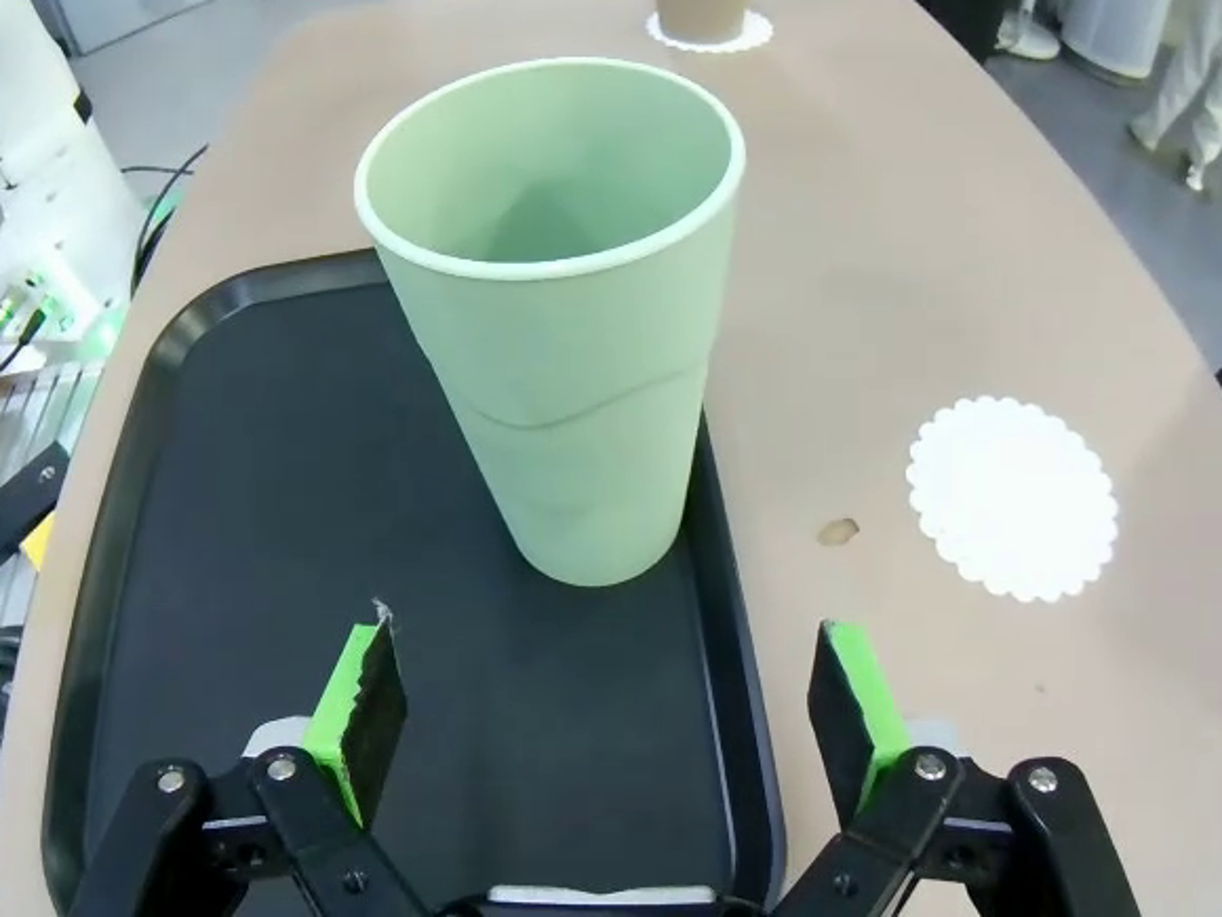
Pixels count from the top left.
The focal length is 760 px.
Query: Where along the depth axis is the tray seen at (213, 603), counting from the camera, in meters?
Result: 0.272 m
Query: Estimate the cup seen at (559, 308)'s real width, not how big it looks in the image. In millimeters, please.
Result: 74 mm
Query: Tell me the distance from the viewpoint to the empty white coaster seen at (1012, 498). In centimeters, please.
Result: 27.9 cm
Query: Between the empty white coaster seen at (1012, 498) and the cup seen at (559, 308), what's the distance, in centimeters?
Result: 23.0 cm
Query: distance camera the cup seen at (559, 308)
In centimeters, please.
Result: 14.1 cm
